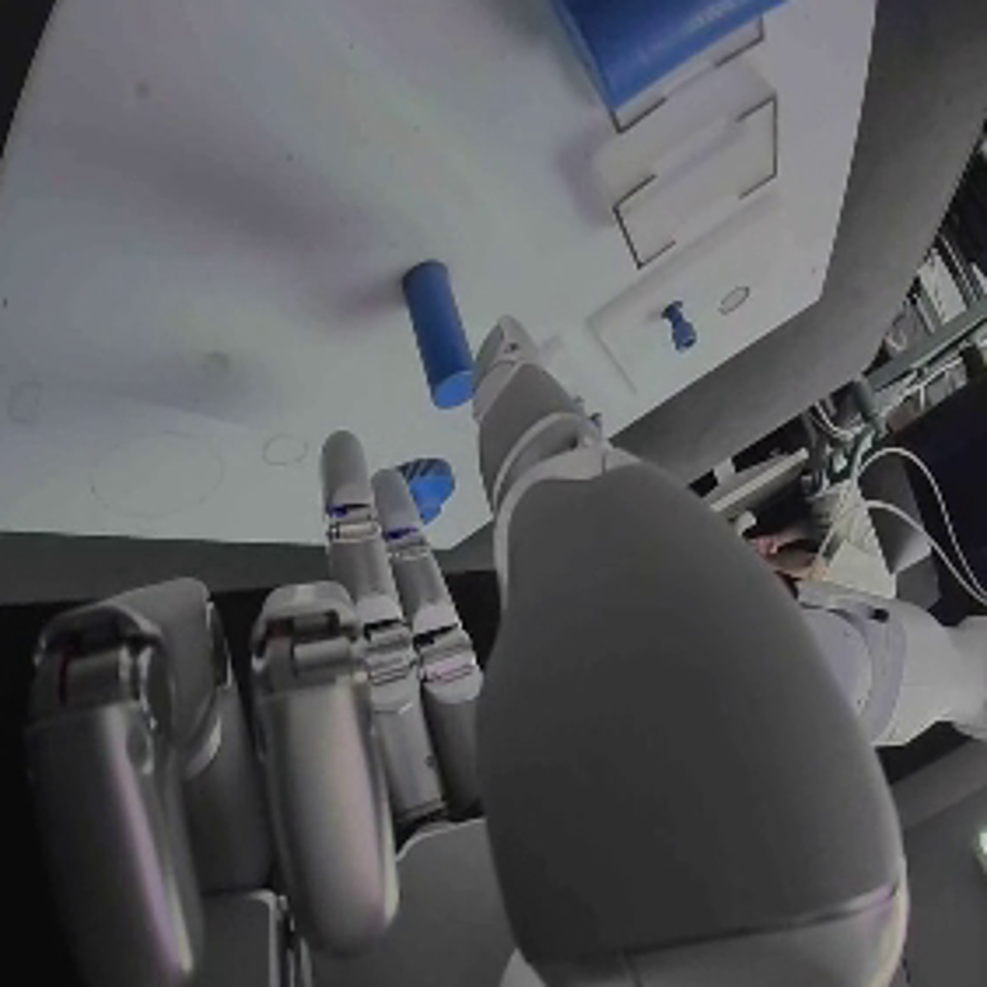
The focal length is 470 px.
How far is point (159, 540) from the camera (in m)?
0.206
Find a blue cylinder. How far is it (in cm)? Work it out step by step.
Position in the image: (442, 337)
Edge pixels: (422, 265), (458, 404)
Size in the image = √((458 - 422)² + (404 - 265)²) = 144 px
Real size ≈ 4.2 cm
Depth = focal length × real size / size in the image = 470 × 4.2 / 144 = 13.7 cm
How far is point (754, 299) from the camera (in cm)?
27.6
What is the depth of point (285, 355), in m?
0.149
